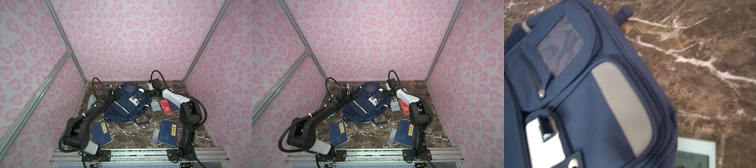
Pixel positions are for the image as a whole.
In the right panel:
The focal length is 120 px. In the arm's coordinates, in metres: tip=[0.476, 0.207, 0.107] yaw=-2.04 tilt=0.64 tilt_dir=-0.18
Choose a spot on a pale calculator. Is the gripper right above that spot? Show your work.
Pale calculator: at (694, 155)
Where the gripper would land: (631, 151)
Offset right in the picture ≈ 0.079 m
Offset up in the picture ≈ -0.014 m
Picture right, in the arm's axes = (cos(yaw), sin(yaw)) = (cos(-2.04), sin(-2.04)) = (-0.452, -0.892)
Picture up, in the arm's axes = (-sin(yaw), cos(yaw)) = (0.892, -0.452)
Move = offset right × picture right + offset up × picture up = 0.079 × (-0.452, -0.892) + (-0.014) × (0.892, -0.452) = (-0.048, -0.064) m
Target = tip + move = (0.476, 0.207) + (-0.048, -0.064) = (0.428, 0.143) m
Length of the move = √((-0.048)² + (-0.064)²) = 0.080 m
Lined up (within 0.02 m)? 0.080 ≥ 0.02, so no
